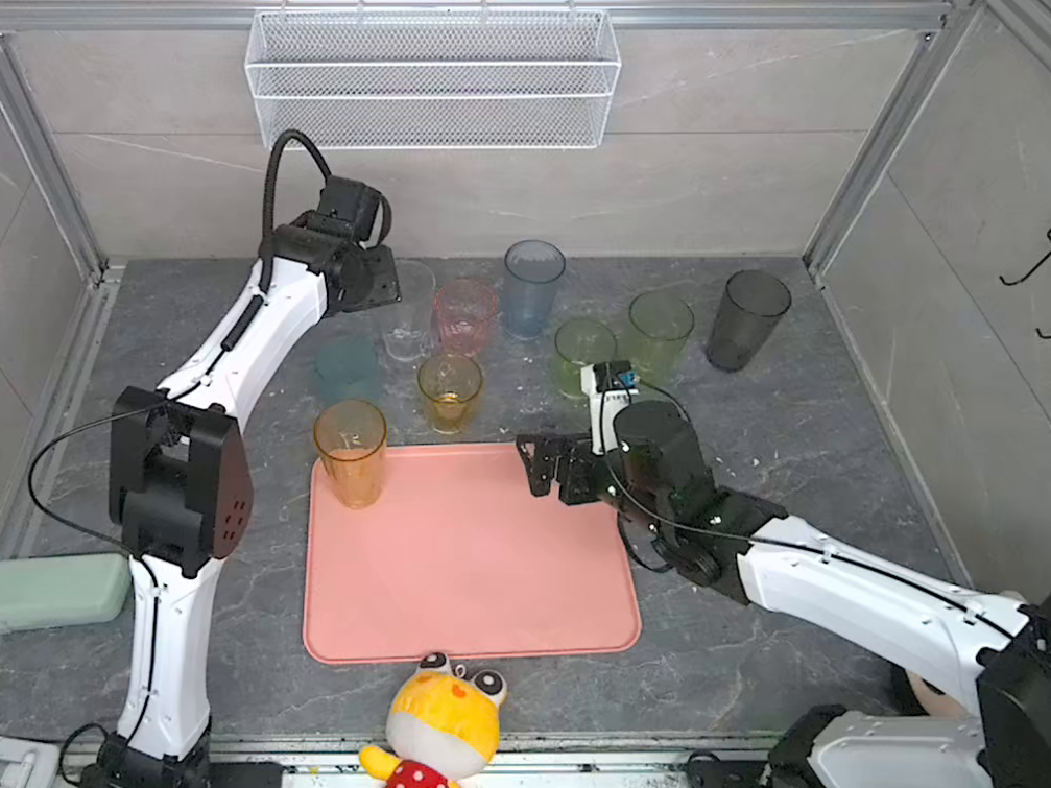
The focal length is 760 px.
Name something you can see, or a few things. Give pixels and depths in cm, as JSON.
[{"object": "pink plastic tray", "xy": [453, 543], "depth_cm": 92.7}, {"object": "clear glass", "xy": [404, 345], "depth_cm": 109.4}, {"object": "blue tall glass", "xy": [532, 275], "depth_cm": 103.4}, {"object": "dark grey glass", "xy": [755, 302], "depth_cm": 100.5}, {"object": "short amber glass", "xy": [448, 383], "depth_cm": 104.7}, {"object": "white wire mesh basket", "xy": [359, 92], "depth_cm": 95.8}]
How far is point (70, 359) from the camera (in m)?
1.163
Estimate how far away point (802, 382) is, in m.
1.092
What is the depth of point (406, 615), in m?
0.874
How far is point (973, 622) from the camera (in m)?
0.466
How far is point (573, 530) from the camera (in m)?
0.930
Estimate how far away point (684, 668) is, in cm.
83.7
